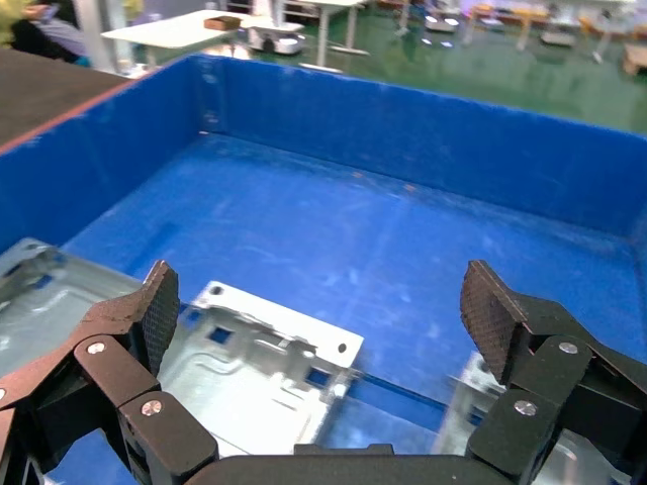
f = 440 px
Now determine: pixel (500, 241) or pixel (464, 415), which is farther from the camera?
pixel (500, 241)
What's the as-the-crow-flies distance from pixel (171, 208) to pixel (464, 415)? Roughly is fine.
29 centimetres
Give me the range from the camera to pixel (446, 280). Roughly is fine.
35 centimetres
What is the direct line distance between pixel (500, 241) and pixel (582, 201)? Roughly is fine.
8 centimetres
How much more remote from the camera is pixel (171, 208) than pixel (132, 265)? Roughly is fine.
6 centimetres
